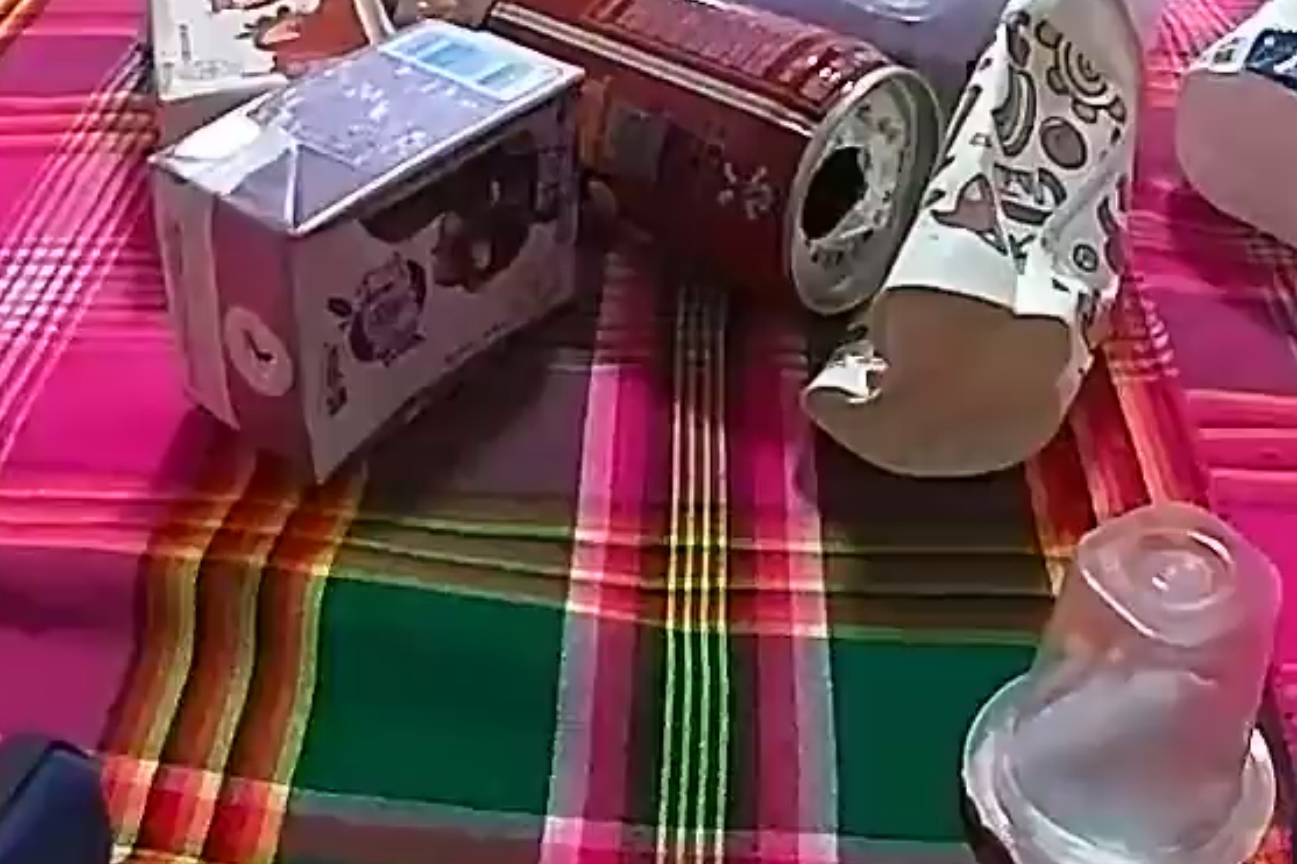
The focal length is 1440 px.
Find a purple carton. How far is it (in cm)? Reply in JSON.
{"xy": [369, 245], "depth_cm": 21.7}
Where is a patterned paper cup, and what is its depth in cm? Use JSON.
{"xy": [1004, 222], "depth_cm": 21.8}
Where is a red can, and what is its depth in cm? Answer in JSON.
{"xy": [736, 117], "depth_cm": 24.5}
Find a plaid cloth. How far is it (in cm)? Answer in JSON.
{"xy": [485, 781], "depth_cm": 18.9}
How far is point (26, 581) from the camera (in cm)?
20.8
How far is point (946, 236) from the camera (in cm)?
21.1
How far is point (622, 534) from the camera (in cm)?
22.7
